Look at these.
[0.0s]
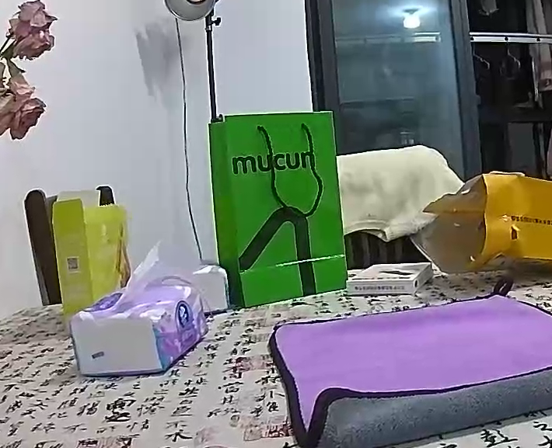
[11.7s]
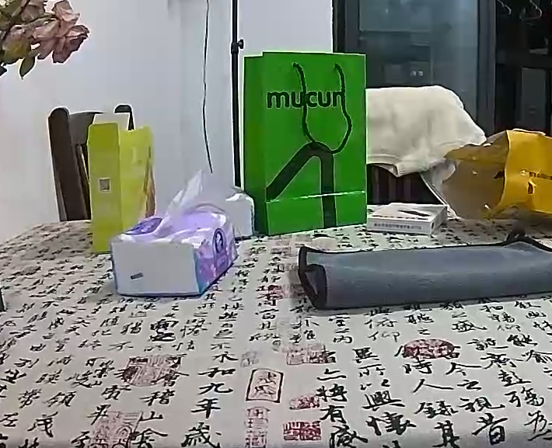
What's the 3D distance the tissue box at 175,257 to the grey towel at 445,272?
26.7 centimeters

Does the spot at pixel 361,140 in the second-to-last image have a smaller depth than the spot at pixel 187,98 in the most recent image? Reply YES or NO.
NO

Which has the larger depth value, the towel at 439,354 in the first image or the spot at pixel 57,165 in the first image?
the spot at pixel 57,165 in the first image

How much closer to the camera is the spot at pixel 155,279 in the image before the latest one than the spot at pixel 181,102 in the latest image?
154.5 centimeters

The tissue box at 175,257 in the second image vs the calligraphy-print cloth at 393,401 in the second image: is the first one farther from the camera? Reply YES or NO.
YES

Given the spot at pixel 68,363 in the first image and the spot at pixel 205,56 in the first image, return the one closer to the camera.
the spot at pixel 68,363 in the first image

